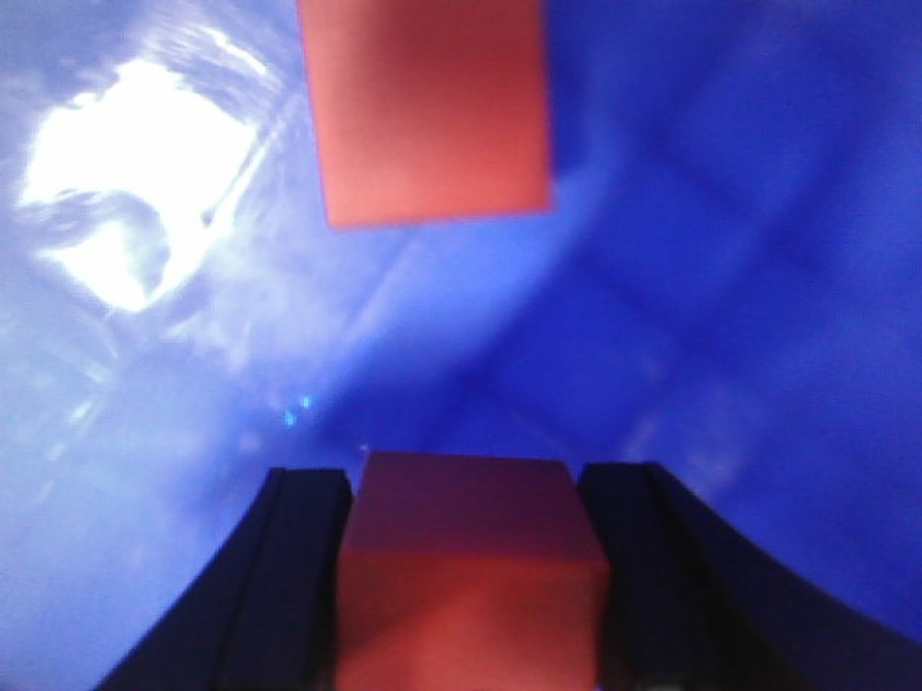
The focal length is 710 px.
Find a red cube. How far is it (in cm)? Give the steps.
Location: (471, 582)
Edges: (339, 571), (608, 571)
Size in the image = 608 - 339 = 269 px
Physical size ≈ 3.3 cm
Distance = focal length * physical size / size in the image = 710 * 3.3 / 269 = 8.7 cm
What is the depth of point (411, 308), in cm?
15.8
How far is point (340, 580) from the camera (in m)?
0.089
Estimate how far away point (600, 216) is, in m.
0.157
